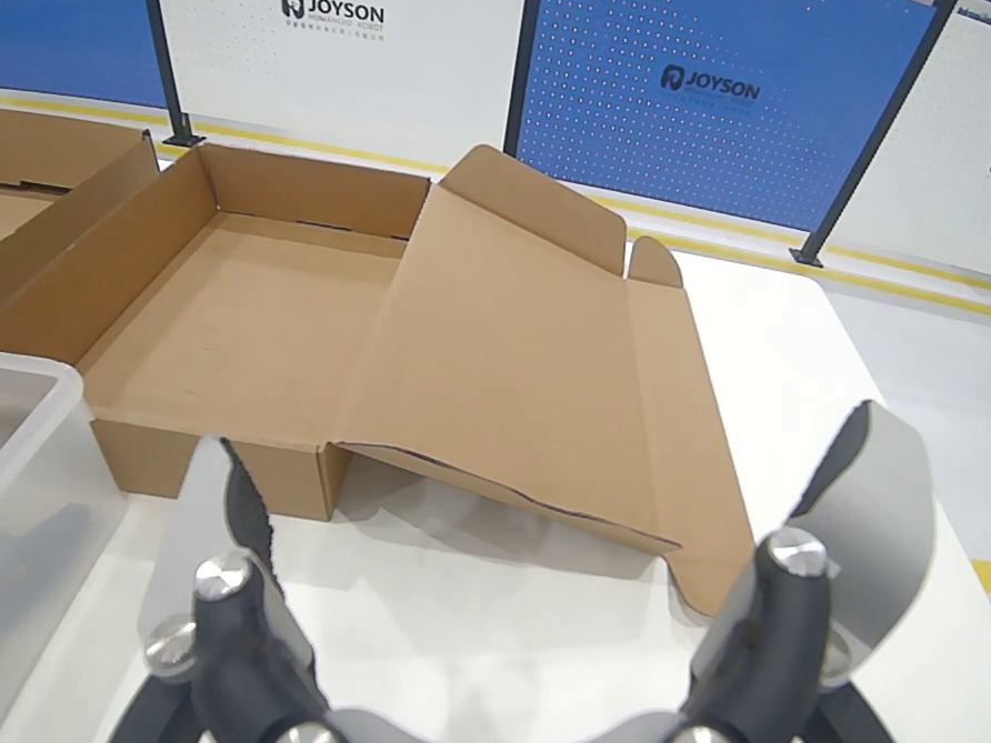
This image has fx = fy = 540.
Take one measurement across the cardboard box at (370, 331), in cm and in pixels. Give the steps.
Real size: about 48.3 cm
Opposite edges: (50, 264), (716, 405)
Size in the image = sqrt((716 - 50)^2 + (405 - 264)^2) = 681 px
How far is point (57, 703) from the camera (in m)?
0.23
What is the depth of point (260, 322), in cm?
41.1
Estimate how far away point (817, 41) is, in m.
1.88
